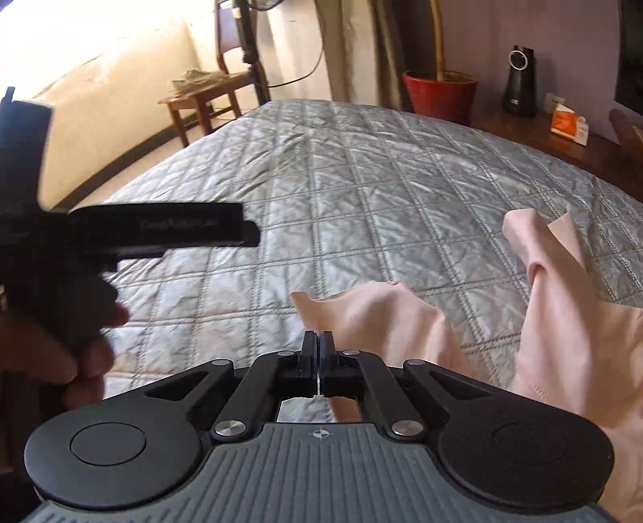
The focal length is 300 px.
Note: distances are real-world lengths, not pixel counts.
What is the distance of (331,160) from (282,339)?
0.247 metres

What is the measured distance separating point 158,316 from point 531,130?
0.975 meters

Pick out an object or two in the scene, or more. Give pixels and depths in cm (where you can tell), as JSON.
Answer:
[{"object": "pale pink garment", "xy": [563, 322]}, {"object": "grey quilted bed", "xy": [362, 181], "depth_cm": 31.3}]

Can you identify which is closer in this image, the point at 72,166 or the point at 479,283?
the point at 479,283

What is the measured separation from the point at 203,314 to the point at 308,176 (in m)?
0.202

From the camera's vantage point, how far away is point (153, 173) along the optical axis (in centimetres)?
46.1

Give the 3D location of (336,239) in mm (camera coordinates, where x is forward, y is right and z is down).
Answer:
(258, 13, -24)

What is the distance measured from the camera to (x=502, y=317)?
17.9 centimetres

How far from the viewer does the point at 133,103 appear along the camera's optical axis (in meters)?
1.681

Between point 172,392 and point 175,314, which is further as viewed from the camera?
point 175,314

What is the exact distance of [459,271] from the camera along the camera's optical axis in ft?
0.696

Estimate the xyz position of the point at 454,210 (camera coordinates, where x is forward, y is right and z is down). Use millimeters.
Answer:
(259, 126, -54)

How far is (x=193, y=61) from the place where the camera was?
70.68 inches

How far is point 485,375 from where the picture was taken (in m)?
0.155

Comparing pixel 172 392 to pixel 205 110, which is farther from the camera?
pixel 205 110

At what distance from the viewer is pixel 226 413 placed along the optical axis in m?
0.061

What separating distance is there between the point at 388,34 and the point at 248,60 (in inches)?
19.50

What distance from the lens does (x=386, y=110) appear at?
0.465 m
